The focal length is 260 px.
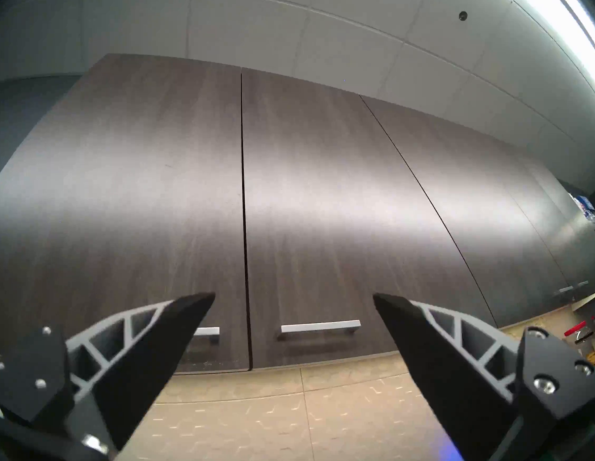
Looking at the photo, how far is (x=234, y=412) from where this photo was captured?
0.526 metres

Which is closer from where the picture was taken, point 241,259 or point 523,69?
point 241,259

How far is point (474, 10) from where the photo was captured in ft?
3.996

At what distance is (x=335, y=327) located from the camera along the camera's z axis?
0.326 m

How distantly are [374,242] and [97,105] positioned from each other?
678 mm

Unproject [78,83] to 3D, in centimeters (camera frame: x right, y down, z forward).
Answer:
(-57.9, -39.2, 54.7)

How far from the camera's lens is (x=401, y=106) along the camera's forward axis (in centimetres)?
101.8

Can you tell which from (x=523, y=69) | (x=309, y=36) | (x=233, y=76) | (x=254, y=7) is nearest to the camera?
(x=233, y=76)

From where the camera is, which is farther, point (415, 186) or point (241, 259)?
point (415, 186)

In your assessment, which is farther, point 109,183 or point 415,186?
point 415,186

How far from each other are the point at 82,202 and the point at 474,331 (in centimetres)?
48.2

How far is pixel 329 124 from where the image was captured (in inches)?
28.25

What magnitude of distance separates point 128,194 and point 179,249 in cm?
13.8

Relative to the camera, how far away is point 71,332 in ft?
0.804

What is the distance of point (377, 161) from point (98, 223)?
621 mm

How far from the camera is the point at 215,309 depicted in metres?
0.316

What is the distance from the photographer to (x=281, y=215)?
0.449 m

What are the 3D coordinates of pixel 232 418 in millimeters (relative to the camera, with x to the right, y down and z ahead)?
(-143, 415, 517)

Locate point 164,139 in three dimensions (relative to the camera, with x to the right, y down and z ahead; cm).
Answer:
(-26.8, -18.4, 48.9)

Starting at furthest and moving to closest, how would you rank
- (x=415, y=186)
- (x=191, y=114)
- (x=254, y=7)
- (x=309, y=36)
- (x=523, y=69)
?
1. (x=523, y=69)
2. (x=309, y=36)
3. (x=254, y=7)
4. (x=415, y=186)
5. (x=191, y=114)

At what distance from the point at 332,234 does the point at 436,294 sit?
213mm

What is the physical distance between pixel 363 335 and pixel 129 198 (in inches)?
16.25

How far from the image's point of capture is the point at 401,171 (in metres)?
0.669
